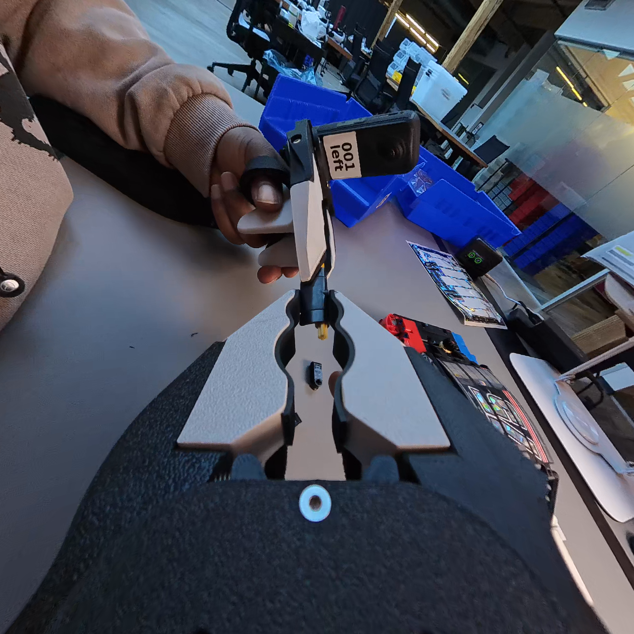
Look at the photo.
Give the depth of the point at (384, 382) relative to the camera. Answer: About 7.9 centimeters.
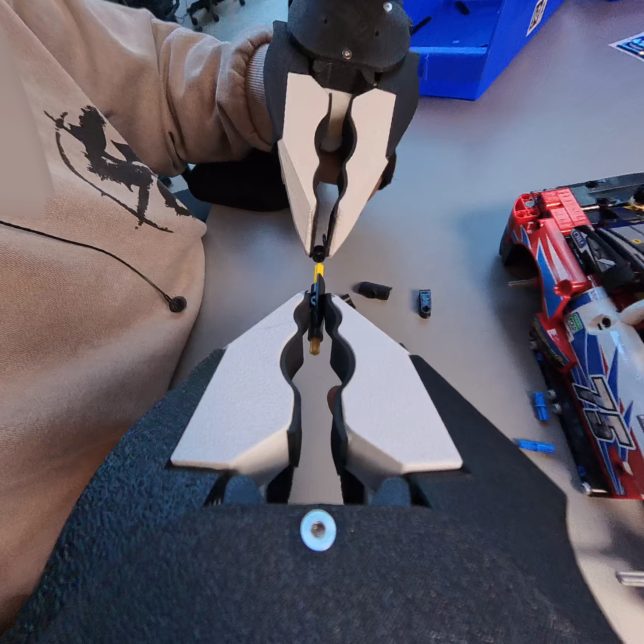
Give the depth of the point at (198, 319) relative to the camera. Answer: About 27.7 centimeters.
